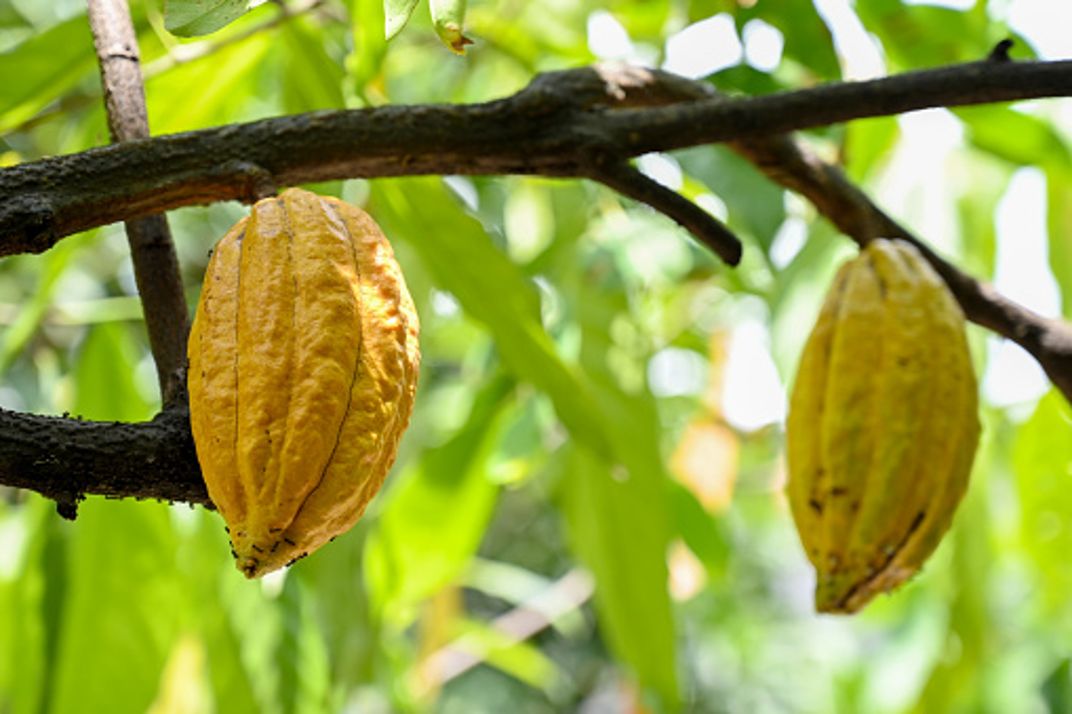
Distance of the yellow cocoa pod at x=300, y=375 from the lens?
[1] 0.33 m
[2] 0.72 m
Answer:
[2]
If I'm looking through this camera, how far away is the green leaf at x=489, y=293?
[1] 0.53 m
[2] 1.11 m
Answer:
[2]
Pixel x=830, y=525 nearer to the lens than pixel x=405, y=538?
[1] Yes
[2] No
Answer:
[1]
